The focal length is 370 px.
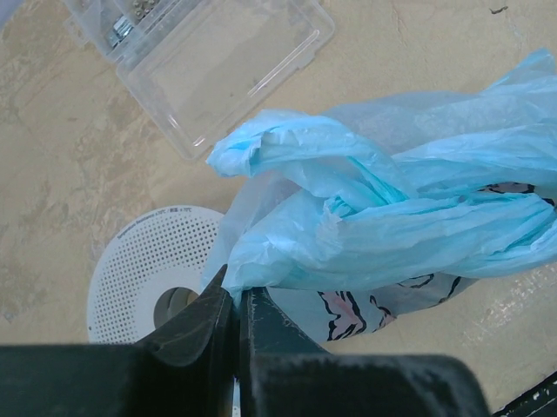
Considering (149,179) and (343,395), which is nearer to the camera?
(343,395)

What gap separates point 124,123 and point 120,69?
6.4 centimetres

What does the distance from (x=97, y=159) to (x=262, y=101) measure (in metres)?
0.209

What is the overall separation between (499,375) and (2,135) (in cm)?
61.8

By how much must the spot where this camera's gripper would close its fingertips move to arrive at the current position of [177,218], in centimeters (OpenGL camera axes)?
(-7.5, 1.7, -18.0)

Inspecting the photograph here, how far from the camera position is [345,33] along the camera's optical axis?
37.1cm

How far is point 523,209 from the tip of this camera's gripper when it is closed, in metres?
0.120

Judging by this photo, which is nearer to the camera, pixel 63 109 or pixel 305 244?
pixel 305 244

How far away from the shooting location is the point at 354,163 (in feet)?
0.439

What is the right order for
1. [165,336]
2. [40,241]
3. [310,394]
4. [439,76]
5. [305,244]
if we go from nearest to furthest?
[310,394]
[165,336]
[305,244]
[439,76]
[40,241]

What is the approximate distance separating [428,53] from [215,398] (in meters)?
0.365

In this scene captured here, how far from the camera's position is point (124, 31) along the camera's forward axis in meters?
0.424

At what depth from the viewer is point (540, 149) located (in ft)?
0.520

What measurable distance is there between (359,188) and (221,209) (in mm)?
266

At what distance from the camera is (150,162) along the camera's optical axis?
41.4 cm

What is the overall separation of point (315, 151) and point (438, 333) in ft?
0.886

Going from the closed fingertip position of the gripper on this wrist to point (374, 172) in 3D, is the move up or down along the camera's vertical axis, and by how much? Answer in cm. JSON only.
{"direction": "up", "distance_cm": 3.8}

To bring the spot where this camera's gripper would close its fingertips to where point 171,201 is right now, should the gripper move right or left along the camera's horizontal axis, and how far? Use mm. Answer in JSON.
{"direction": "left", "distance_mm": 102}

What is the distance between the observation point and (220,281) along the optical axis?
11.9 cm

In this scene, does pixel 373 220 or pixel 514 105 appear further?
pixel 514 105

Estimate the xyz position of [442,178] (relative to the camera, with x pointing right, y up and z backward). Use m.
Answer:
(0.068, 0.012, -0.158)

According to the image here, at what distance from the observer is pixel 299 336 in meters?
0.081

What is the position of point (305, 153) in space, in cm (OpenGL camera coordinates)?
(0.9, 1.9, -13.0)

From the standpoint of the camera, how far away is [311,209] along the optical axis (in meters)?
0.132

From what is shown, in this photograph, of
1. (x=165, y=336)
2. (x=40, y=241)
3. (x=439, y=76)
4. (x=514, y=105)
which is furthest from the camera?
(x=40, y=241)

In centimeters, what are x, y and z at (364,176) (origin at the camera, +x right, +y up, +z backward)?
(3.2, 1.2, -14.0)

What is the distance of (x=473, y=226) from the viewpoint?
0.479ft
